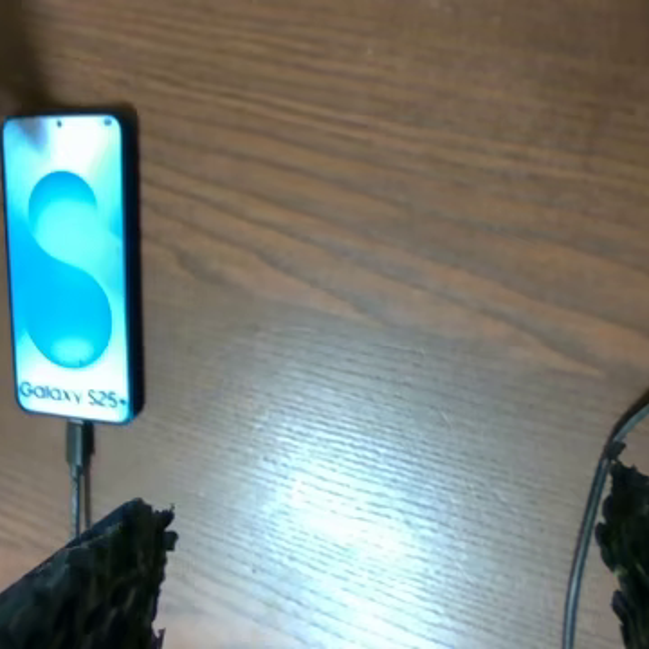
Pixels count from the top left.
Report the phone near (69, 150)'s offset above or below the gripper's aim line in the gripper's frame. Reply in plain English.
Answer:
The TCP, moving up or down in the gripper frame to center on the phone near (69, 150), needs to go 1.1 in up.
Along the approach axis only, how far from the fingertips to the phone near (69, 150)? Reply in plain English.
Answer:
Along the gripper's pointing direction, the phone near (69, 150) lies ahead of the fingertips by 8.7 in.
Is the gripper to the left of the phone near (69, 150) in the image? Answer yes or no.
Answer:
no
